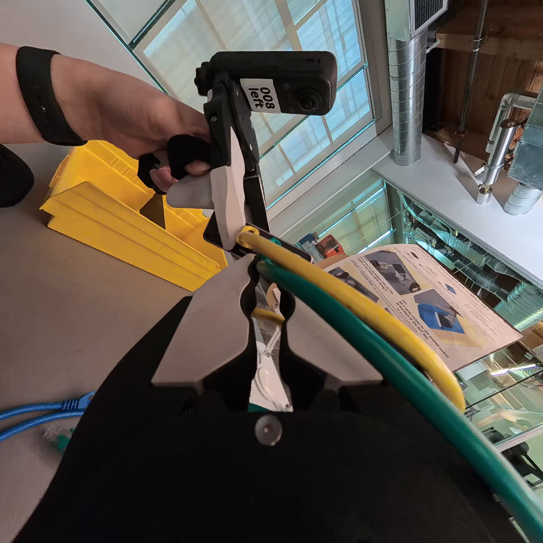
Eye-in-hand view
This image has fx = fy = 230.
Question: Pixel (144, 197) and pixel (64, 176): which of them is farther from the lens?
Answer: pixel (144, 197)

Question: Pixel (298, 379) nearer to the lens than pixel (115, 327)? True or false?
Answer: true

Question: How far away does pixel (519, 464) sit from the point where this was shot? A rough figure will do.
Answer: 149 inches

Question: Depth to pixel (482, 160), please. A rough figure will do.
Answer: 105 inches

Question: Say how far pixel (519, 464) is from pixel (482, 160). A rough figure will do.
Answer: 194 inches

